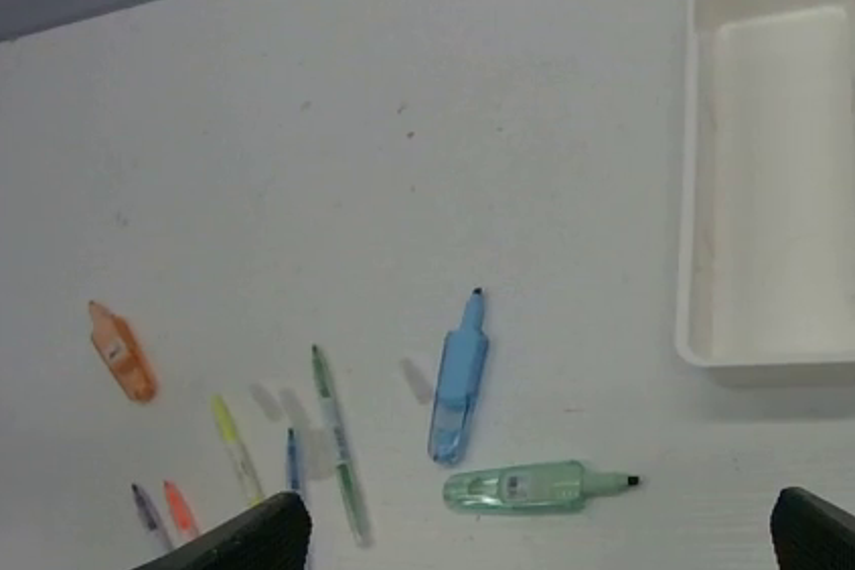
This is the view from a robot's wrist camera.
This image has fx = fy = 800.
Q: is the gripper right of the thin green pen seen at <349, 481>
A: Yes.
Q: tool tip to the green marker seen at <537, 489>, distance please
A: 294 mm in a straight line.
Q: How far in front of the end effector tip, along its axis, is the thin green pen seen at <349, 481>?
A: About 192 mm, forward only.
